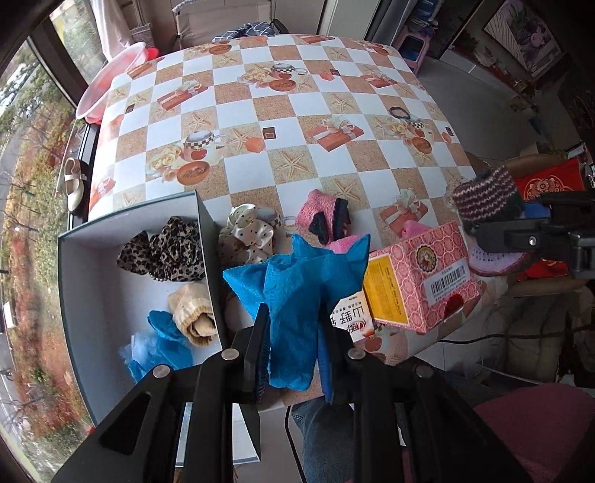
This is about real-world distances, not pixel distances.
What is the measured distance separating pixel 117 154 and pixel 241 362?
0.427 meters

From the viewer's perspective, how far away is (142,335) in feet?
0.737

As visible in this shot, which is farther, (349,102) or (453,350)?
(453,350)

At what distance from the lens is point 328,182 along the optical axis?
1.078 feet

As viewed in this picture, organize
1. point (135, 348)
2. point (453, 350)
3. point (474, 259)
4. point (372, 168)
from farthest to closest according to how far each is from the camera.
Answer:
point (453, 350), point (372, 168), point (135, 348), point (474, 259)

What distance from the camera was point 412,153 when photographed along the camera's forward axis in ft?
1.194

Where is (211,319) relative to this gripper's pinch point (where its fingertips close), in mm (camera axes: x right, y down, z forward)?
(-87, 37, 100)

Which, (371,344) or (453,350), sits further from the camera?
(453,350)

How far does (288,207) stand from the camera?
315mm

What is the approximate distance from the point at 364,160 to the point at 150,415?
0.397m

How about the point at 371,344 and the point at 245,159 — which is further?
the point at 245,159

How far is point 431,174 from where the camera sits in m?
0.361

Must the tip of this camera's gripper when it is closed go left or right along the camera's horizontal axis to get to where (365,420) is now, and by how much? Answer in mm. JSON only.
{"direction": "right", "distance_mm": 21}

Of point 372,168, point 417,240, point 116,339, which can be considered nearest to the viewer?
point 417,240

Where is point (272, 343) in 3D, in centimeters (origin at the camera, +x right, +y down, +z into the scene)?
(-0.8, 3.8, 9.1)

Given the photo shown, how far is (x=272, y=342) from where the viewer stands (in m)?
0.091

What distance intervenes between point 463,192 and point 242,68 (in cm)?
47.6

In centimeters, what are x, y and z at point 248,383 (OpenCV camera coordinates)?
(-1.5, 4.5, 6.9)

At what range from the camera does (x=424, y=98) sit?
40.5cm

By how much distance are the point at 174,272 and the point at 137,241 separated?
65 millimetres

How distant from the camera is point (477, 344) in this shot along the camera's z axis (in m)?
0.914

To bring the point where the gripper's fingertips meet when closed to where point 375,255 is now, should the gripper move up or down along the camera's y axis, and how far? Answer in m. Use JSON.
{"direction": "up", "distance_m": 0.033}

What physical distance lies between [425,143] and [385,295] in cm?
36.8

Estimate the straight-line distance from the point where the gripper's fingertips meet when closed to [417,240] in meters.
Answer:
0.116

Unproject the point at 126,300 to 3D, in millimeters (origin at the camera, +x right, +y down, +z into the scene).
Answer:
(-236, 67, 260)

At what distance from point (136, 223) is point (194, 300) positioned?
0.393 ft

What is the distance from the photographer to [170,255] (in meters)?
0.245
